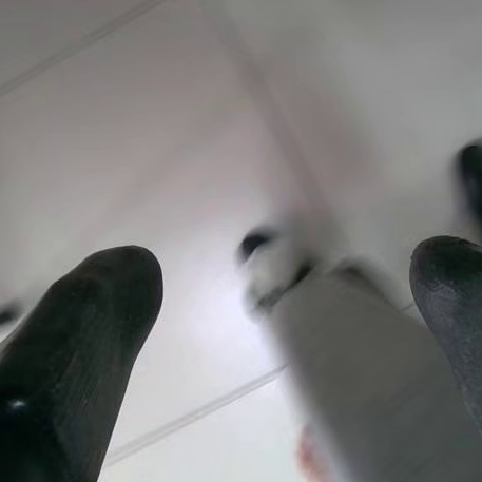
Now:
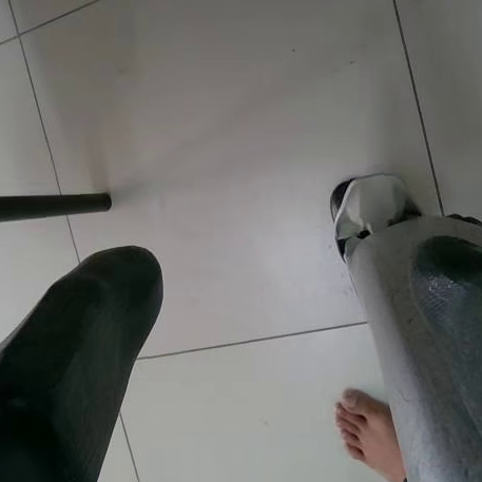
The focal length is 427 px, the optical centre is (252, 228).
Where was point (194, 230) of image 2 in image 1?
hidden
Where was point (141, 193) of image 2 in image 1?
hidden
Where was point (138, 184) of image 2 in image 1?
hidden
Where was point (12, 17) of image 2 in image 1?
out of view
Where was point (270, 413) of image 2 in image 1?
out of view
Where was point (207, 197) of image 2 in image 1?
hidden
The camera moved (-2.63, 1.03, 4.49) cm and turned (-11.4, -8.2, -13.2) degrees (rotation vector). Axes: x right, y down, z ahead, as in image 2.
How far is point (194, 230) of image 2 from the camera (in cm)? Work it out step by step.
Match in image 1: hidden, so can't triangulate
Depth by eye ≈ 64.3 cm
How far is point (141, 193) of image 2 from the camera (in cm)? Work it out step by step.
Match in image 1: hidden, so can't triangulate
Depth by eye ≈ 64.9 cm
